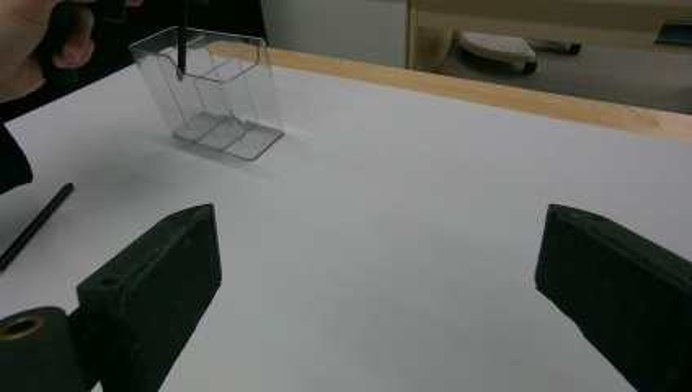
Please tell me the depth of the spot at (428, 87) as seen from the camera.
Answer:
~48.0 cm
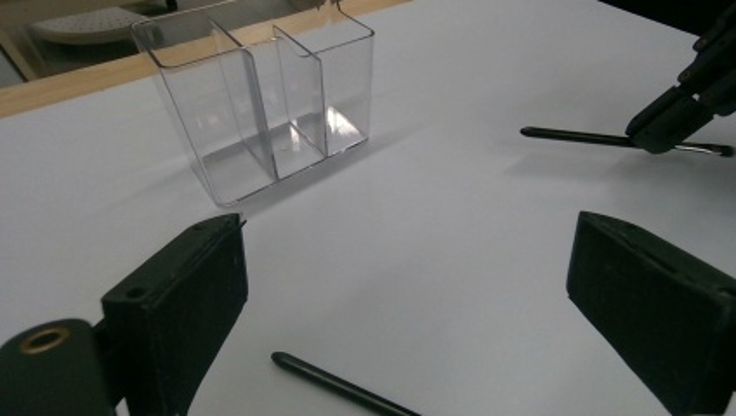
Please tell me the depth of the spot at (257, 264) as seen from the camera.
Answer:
~22.3 cm
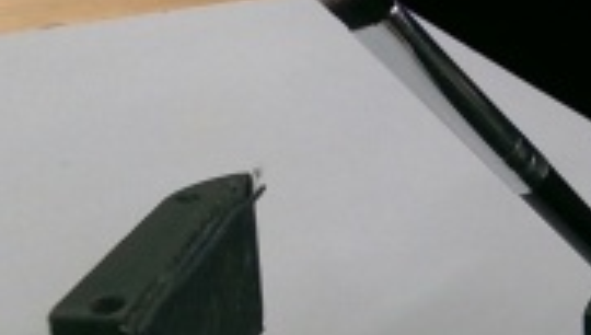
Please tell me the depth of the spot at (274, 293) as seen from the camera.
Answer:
~30.4 cm
